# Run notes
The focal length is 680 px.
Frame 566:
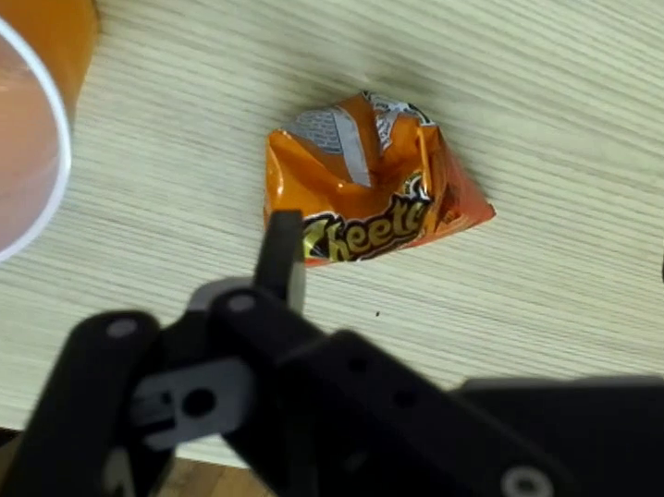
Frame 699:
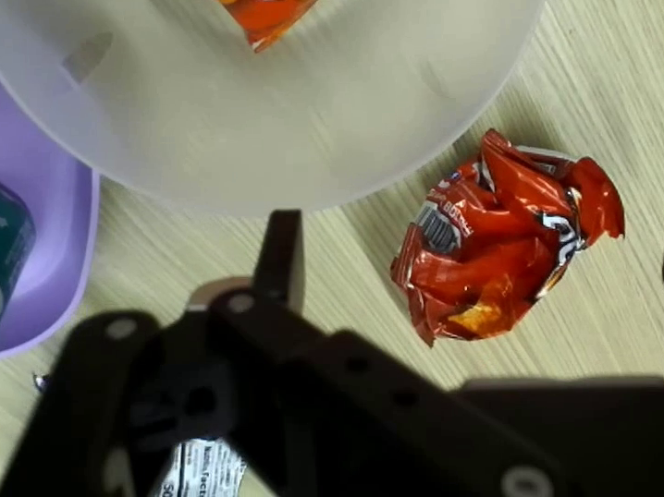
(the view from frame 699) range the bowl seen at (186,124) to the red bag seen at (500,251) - 164 millimeters
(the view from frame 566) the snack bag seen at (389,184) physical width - 79 millimeters
